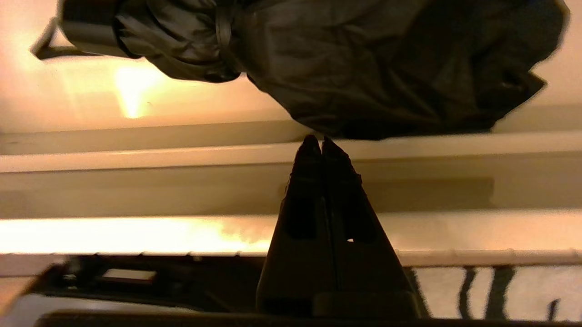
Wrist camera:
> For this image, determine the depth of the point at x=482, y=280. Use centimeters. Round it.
58
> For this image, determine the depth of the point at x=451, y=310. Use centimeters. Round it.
60
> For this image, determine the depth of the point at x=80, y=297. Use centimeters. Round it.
36
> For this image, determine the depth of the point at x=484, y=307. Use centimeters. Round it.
59
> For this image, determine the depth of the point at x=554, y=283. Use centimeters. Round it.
55
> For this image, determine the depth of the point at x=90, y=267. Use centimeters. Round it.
41
